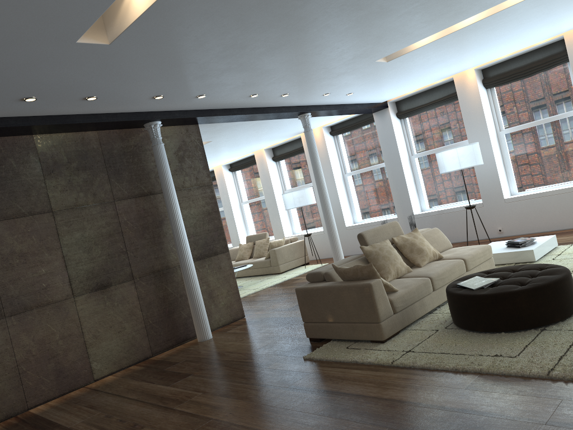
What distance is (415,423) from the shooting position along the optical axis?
2970mm

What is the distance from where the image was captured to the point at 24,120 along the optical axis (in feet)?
17.0

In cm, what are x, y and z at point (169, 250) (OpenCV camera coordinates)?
(-156, 47, 659)

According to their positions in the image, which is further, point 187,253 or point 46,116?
point 187,253

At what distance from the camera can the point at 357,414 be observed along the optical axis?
10.7 feet

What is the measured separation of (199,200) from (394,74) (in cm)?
349

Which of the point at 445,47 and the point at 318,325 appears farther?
the point at 445,47

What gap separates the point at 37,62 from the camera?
391 cm

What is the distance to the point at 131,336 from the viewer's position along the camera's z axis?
6.05 meters

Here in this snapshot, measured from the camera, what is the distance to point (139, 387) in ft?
16.6

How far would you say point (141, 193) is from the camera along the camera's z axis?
21.1 feet

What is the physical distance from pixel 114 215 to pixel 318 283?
8.94 feet

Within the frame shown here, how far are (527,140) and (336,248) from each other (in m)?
3.80

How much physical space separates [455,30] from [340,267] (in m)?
3.27

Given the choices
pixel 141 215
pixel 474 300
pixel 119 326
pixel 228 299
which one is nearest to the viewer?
pixel 474 300

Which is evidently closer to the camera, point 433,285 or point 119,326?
point 433,285

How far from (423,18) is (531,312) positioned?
309 cm

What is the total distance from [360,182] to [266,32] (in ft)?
23.2

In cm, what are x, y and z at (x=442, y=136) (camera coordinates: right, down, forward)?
(305, -153, 968)

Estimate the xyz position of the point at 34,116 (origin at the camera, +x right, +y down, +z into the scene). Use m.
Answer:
(-2.67, -1.05, 5.26)

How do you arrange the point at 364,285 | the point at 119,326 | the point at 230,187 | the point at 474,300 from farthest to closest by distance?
1. the point at 230,187
2. the point at 119,326
3. the point at 364,285
4. the point at 474,300

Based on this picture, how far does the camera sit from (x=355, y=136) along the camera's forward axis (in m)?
11.1

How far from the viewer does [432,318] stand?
4.93 m
